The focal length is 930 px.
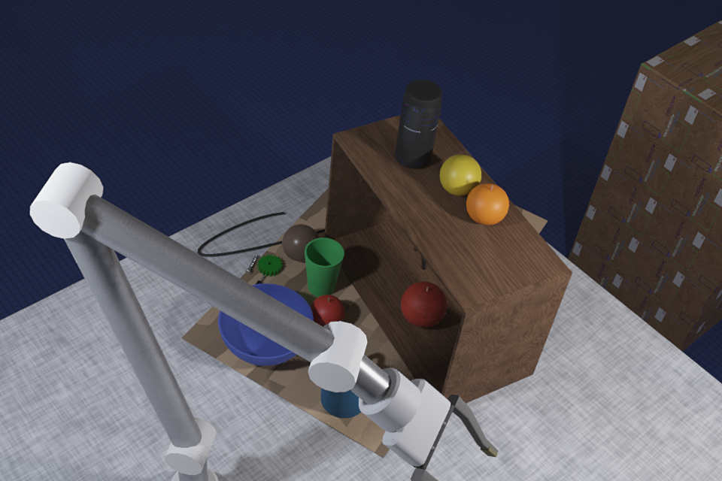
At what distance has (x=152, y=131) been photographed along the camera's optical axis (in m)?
3.296

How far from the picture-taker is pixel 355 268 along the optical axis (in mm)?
1744

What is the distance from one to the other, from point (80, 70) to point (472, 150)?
1.489 m

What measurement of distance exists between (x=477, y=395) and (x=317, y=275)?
0.347m

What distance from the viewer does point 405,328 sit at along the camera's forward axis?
1659mm

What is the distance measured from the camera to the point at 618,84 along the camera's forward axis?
12.228 ft

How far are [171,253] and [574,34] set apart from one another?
326.0 cm

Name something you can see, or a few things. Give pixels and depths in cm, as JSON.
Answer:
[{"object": "jar", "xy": [418, 124], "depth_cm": 147.3}, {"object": "gear", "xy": [270, 265], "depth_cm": 172.3}]

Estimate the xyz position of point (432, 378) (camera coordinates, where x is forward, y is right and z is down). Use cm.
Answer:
(159.0, 12.2, 23.5)

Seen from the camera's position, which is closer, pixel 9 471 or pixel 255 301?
pixel 255 301

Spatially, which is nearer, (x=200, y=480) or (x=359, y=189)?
(x=200, y=480)

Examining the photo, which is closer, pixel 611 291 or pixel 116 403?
pixel 116 403

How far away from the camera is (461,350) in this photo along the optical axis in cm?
142.5

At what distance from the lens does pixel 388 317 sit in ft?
5.484

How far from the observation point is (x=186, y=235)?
1775 millimetres

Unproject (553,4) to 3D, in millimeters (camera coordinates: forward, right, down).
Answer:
(4088, 844, -1035)

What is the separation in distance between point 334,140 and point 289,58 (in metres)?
2.139

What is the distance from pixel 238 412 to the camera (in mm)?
1521
